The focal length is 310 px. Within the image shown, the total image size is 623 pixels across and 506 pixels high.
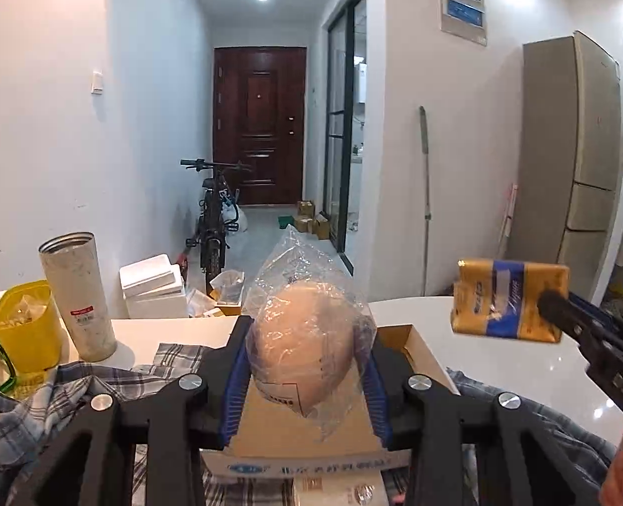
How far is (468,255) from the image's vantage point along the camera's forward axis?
1692 millimetres

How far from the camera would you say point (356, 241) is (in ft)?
6.171

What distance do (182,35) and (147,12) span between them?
845 millimetres

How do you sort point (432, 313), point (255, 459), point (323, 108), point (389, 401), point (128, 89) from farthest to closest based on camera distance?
1. point (323, 108)
2. point (128, 89)
3. point (432, 313)
4. point (255, 459)
5. point (389, 401)

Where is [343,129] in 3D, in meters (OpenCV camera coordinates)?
(0.265, -1.004, 2.357)

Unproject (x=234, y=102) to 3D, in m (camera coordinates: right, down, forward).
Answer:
(-1.003, -1.961, 3.566)

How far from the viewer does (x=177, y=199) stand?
2281 mm

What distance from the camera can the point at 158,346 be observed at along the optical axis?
0.386m

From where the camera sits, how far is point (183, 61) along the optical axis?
201.8 cm

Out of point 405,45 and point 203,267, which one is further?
point 203,267

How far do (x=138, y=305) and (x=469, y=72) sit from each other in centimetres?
204.0

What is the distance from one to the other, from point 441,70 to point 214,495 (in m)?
1.750

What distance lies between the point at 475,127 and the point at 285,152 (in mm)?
2898

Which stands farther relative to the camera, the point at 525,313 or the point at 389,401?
the point at 525,313

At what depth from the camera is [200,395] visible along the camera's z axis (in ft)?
0.238

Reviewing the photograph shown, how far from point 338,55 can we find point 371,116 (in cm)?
137.4

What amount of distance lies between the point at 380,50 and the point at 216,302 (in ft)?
5.178

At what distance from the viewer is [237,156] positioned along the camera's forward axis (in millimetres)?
3848

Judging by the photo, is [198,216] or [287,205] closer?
[198,216]

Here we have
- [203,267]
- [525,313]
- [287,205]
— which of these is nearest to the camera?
[525,313]

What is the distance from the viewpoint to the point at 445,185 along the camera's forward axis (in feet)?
4.939

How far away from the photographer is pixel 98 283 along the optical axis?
329 mm

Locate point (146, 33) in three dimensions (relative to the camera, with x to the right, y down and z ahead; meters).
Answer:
(-0.925, -1.235, 1.210)
